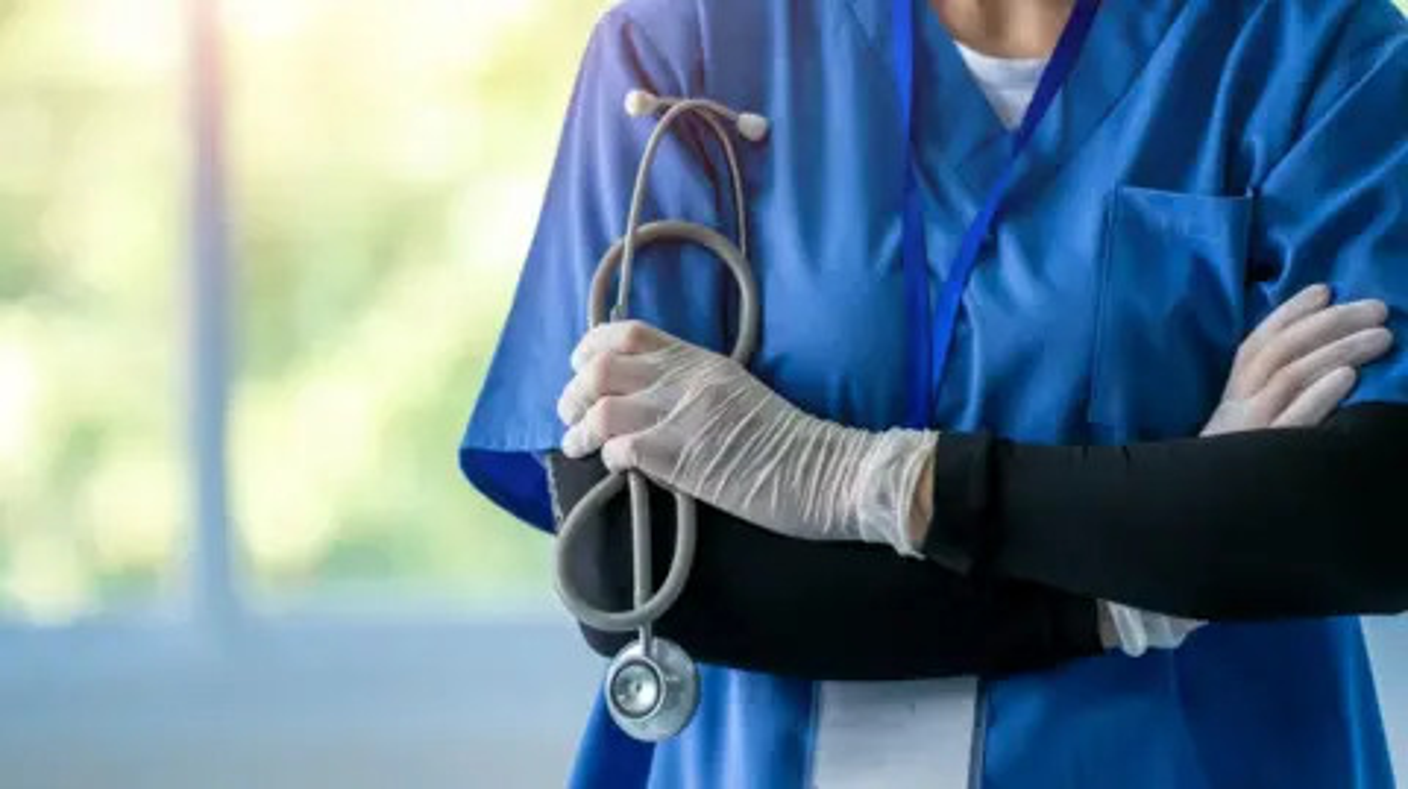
Input: Tell me if the stethoscope chest piece @ [652, 690] would slide into a 0.028 meters opening without touching the sides. Yes or no?
Output: No
